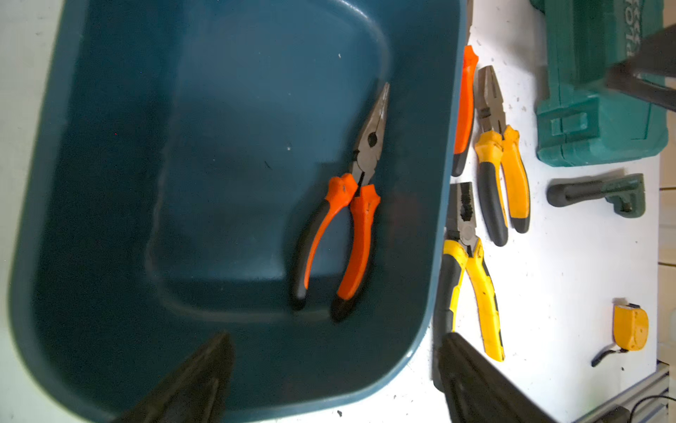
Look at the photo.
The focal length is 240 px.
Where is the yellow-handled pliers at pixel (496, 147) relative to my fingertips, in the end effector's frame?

right by 15.0 cm; up by 3.7 cm; forward by 15.9 cm

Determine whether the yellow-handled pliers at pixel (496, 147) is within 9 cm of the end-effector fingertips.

no

